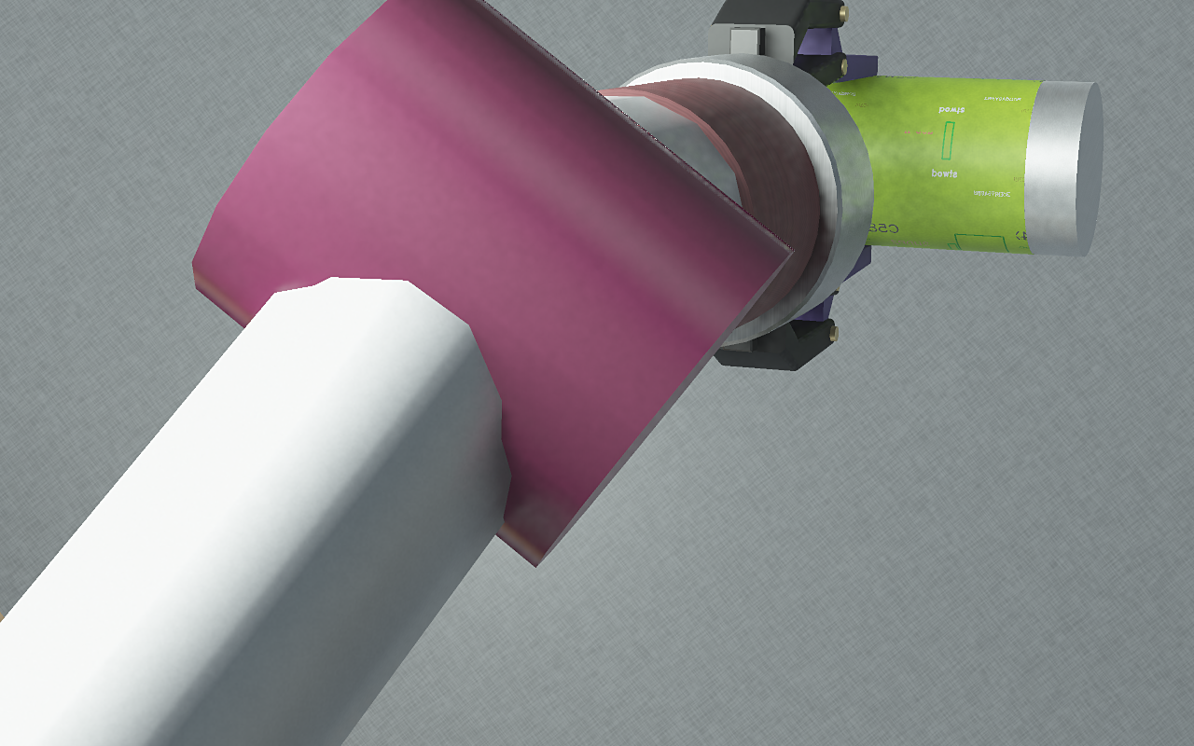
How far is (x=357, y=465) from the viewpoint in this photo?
15.43 inches

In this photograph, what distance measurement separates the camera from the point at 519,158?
1.343 ft

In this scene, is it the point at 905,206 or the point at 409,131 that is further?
the point at 905,206

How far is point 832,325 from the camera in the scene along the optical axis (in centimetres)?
65.2

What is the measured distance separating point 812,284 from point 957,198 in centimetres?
12.0

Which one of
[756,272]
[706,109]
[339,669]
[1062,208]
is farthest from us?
[1062,208]

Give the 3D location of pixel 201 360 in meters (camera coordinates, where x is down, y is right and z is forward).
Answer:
(-0.009, -0.292, 1.640)

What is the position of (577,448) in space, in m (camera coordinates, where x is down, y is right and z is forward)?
(0.014, -0.004, 0.406)

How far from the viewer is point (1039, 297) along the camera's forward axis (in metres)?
1.643

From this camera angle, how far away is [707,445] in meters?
1.634

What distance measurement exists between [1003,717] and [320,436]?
1295mm

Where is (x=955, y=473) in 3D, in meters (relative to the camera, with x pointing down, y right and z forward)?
(0.074, 0.264, 1.632)

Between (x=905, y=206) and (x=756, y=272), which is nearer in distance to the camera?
(x=756, y=272)

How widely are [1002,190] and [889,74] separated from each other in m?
1.020

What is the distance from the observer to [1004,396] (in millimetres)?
1637

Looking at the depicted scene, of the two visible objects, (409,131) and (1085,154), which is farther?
(1085,154)

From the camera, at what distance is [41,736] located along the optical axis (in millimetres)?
365

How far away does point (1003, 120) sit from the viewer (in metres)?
0.656

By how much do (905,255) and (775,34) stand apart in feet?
3.505

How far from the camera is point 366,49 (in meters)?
0.410

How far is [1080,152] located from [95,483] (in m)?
1.116

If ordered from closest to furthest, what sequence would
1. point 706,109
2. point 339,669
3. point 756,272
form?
point 339,669
point 756,272
point 706,109

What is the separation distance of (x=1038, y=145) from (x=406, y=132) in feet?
0.968
